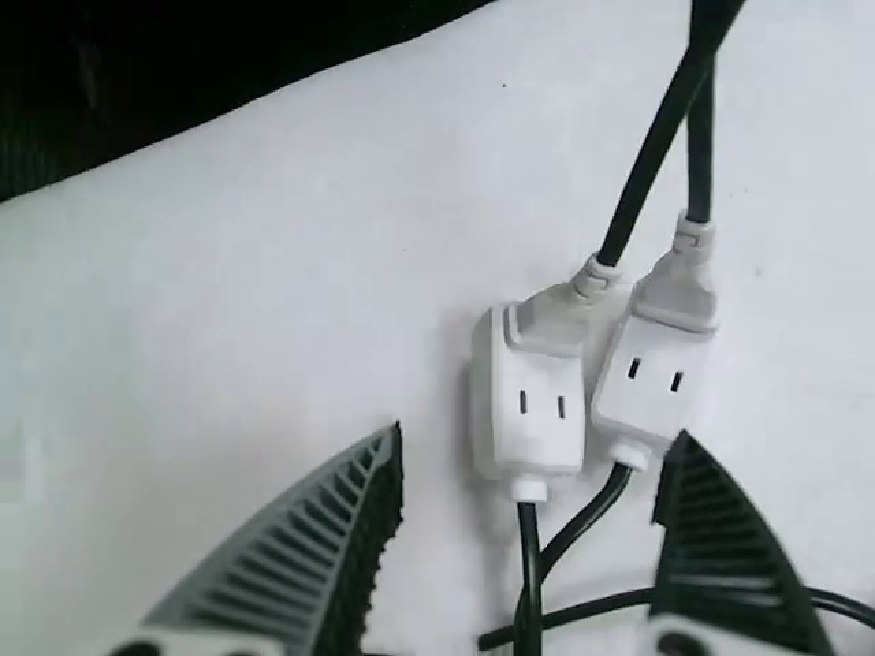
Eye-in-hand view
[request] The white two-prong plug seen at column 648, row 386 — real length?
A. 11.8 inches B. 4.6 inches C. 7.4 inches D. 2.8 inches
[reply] D
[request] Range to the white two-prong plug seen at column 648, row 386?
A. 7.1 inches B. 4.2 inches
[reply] A
